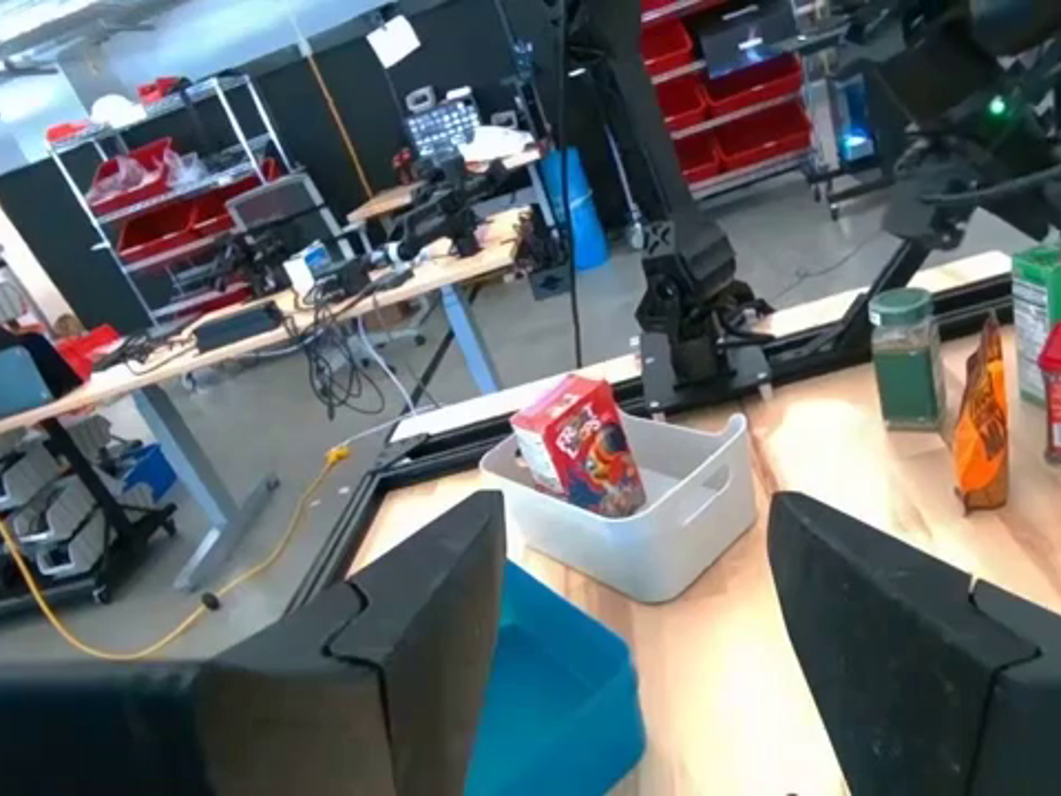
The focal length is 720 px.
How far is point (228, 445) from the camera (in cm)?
374.3
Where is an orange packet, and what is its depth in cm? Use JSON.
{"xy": [980, 434], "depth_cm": 44.7}
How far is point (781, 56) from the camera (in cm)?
394.1
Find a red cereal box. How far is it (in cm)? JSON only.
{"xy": [566, 427], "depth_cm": 52.9}
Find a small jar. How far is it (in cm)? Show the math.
Position in the image: (902, 308)
Edges: (901, 290), (913, 429)
Apparent size = √((913 − 901)² + (429 − 290)²) = 140 px
Physical size ≈ 11.3 cm
Distance = focal length × physical size / apparent size = 720 × 11.3 / 140 = 58.1 cm
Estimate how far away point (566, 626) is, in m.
0.436
